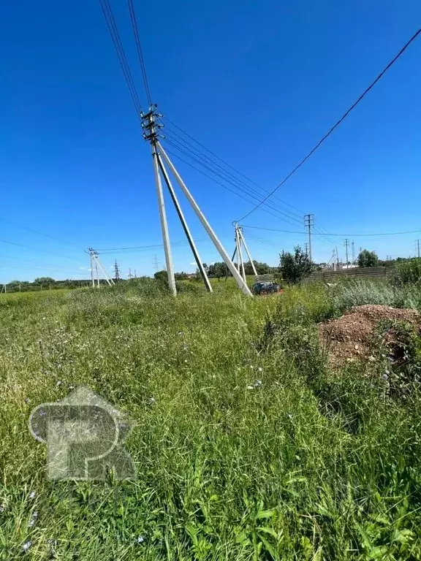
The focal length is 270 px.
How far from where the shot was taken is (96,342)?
4629mm

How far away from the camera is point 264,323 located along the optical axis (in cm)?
500

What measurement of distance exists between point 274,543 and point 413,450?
1.11 m

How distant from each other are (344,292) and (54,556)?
6475mm

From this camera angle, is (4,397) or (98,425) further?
(4,397)

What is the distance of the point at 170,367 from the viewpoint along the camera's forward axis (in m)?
3.50

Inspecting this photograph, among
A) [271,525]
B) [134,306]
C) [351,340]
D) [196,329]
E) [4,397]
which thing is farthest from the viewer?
[134,306]

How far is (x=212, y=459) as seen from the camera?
1.84 meters

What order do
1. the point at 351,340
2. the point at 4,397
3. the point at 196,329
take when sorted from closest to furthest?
the point at 4,397 → the point at 351,340 → the point at 196,329

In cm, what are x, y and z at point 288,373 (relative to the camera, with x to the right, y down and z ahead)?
(83, 100, 292)

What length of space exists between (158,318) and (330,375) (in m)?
5.11

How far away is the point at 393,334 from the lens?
11.0ft

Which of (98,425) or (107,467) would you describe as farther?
(98,425)

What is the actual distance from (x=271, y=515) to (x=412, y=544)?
2.10 feet

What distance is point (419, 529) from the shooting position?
131 centimetres

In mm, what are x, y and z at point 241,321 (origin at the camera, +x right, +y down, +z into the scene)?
(593, 774, 5215)

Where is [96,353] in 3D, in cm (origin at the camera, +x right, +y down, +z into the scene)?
(-160, 102, 383)

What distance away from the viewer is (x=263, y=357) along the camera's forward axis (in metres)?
3.32

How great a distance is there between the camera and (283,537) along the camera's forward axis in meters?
1.34

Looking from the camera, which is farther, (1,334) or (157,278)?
(157,278)

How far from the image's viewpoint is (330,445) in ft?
6.24

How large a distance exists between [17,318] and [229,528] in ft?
36.6

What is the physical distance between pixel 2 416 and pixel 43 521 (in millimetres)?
1236
